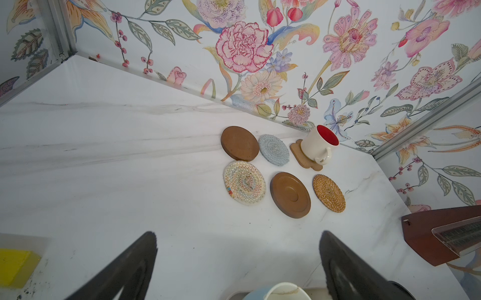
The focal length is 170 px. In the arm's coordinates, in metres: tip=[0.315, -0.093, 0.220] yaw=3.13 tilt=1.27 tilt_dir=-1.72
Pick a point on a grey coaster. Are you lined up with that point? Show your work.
Grey coaster: pixel (274, 151)
Spot straight below the gripper: (180, 288)
Error right in the picture ~ 0.197 m
Error up in the picture ~ 0.298 m
Picture right, in the arm's axes = (cos(yaw), sin(yaw)) = (cos(3.13), sin(3.13)) = (-1.000, 0.012)
Picture up, in the arm's axes = (-sin(yaw), cos(yaw)) = (-0.012, -1.000)
Move = error right * picture right + error up * picture up = 0.197 * (-1.000, 0.012) + 0.298 * (-0.012, -1.000) = (-0.201, -0.296) m
Target = tip + move = (0.315, -0.093) + (-0.201, -0.296) = (0.114, -0.389) m
Length of the move = sqrt((-0.201)**2 + (-0.296)**2) = 0.358 m
Lined up (within 0.02 m)? 0.358 >= 0.02, so no
